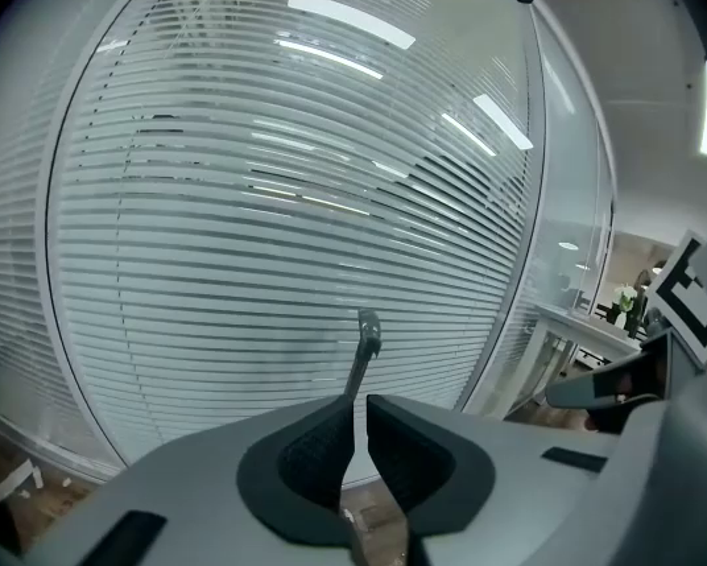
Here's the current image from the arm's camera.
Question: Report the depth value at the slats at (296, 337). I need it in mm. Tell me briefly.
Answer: The slats at (296, 337) has a depth from the camera of 306 millimeters.

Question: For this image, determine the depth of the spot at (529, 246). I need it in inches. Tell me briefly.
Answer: From where the picture was taken, the spot at (529, 246) is about 18.1 inches away.

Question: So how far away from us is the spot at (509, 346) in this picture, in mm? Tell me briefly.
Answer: Along the camera's viewing axis, the spot at (509, 346) is 567 millimeters out.

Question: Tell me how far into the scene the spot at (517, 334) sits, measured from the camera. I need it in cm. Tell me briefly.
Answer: The camera sees the spot at (517, 334) at a depth of 56.6 centimeters.

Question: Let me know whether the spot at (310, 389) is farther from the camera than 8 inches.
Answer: Yes.

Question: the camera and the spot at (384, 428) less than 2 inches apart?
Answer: No.

